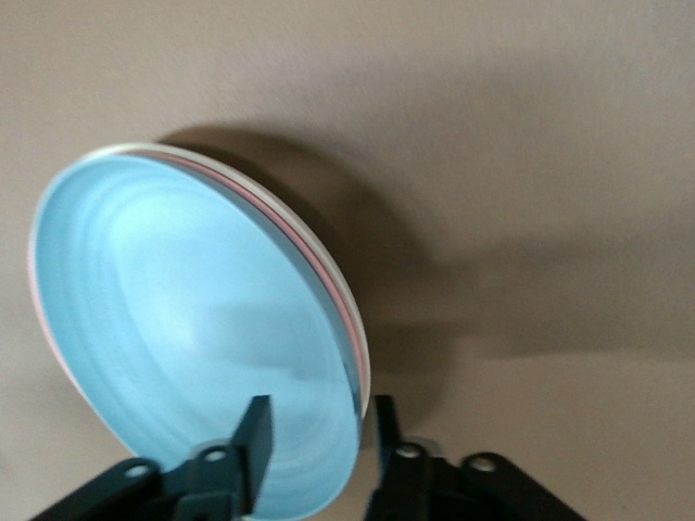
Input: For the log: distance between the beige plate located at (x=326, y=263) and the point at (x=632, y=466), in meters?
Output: 0.167 m
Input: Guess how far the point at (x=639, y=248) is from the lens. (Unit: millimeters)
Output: 149 mm
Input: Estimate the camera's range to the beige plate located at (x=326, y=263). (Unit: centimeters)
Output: 15.6 cm
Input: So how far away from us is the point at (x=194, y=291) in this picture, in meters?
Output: 0.199 m
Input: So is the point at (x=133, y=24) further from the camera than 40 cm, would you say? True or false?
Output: false
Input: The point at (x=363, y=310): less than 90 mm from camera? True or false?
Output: false
